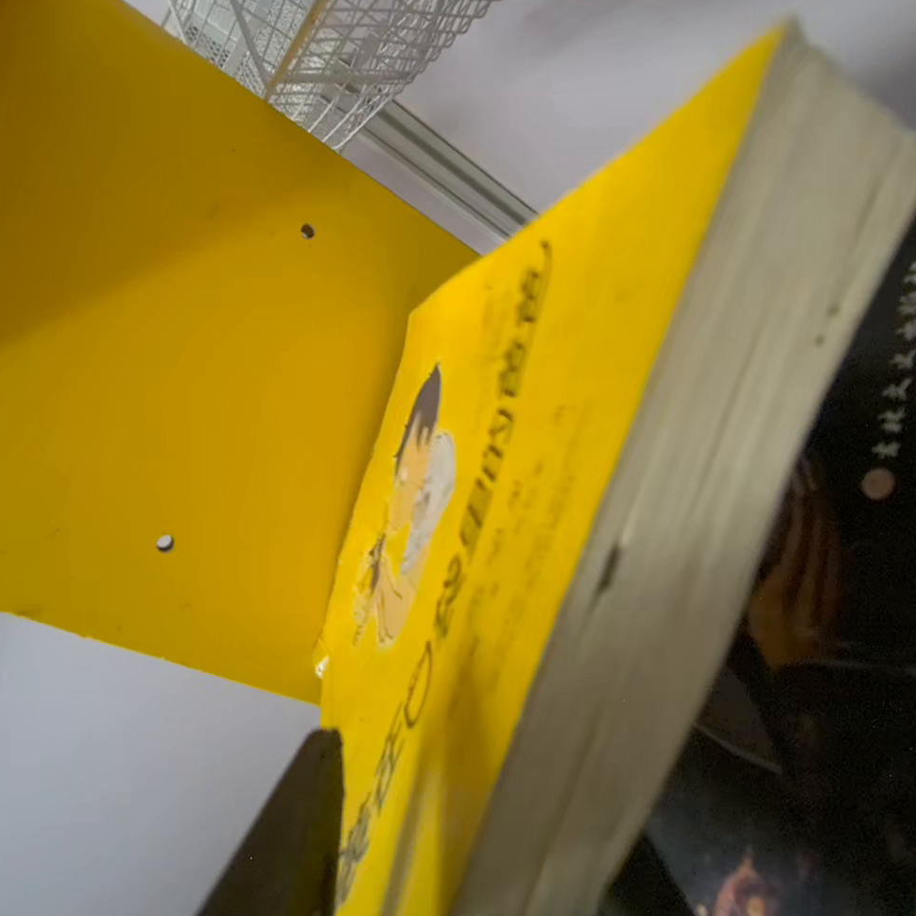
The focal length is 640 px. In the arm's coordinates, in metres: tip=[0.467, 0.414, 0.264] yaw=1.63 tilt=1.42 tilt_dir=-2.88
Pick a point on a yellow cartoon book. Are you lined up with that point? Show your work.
Yellow cartoon book: pixel (530, 715)
Going straight down, the gripper lands at: (432, 768)
Error right in the picture ≈ 0.029 m
Error up in the picture ≈ -0.005 m (as if seen from straight overhead; perspective puts the point's pixel above the landing spot)
Picture right, in the arm's axes = (cos(yaw), sin(yaw)) = (cos(1.63), sin(1.63)) = (-0.059, 0.998)
Picture up, in the arm's axes = (-sin(yaw), cos(yaw)) = (-0.998, -0.059)
Move = error right × picture right + error up × picture up = 0.029 × (-0.059, 0.998) + (-0.005) × (-0.998, -0.059) = (0.003, 0.029) m
Target = tip + move = (0.467, 0.414) + (0.003, 0.029) = (0.470, 0.443) m
Length of the move = √(0.003² + 0.029²) = 0.029 m
Lined up (within 0.02 m)? 0.029 ≥ 0.02, so no
